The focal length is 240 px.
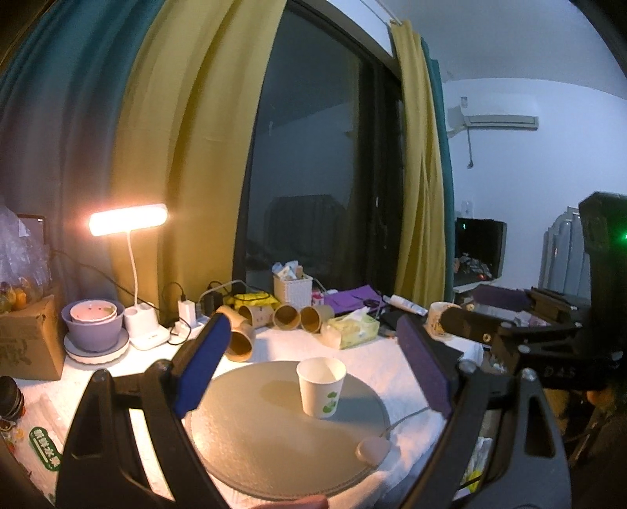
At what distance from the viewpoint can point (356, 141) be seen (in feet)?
4.001

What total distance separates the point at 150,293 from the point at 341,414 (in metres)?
0.498

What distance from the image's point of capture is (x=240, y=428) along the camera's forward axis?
262 millimetres

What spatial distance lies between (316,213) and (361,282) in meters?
0.526

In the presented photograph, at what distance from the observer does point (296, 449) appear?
0.774ft

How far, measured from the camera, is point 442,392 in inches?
2.58

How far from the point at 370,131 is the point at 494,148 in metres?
1.443

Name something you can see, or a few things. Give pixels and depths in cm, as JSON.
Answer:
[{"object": "white paper cup", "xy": [321, 388], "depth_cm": 28.3}, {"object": "round grey mat", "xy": [274, 439], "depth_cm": 25.2}]

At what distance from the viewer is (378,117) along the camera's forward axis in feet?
3.933

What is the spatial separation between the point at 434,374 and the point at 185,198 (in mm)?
594

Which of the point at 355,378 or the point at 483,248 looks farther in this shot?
the point at 483,248

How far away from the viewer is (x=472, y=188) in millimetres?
1780

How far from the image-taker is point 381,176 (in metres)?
1.243

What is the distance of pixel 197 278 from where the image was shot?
58.3cm

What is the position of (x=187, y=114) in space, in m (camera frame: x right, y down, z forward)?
(-0.320, -0.357, 0.475)

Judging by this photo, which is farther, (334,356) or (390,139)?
(390,139)

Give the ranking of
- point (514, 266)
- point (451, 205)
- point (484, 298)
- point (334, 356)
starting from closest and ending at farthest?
point (484, 298), point (334, 356), point (451, 205), point (514, 266)

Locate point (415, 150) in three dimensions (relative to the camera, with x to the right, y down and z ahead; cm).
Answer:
(55.4, -56.0, 112.5)
